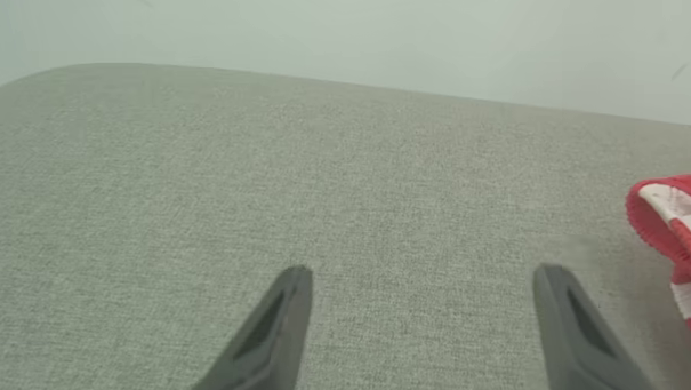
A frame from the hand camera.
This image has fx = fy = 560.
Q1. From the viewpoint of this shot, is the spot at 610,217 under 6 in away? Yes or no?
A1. No

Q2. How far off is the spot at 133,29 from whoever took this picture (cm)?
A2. About 64.9 cm.

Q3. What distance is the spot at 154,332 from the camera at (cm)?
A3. 21.4 cm.

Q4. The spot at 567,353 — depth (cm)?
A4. Somewhere near 8.1 cm.

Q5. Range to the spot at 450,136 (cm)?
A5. Roughly 35.6 cm.

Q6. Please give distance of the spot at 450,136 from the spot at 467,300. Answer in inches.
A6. Roughly 6.1 in in a straight line.

